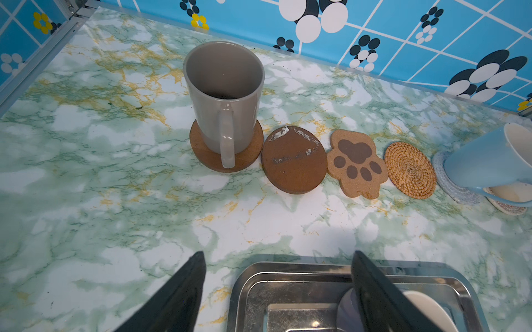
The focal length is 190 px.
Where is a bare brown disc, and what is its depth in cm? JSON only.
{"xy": [294, 160], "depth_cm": 29.5}
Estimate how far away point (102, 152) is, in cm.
24.9
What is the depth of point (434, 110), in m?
0.45
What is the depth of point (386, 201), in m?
0.31
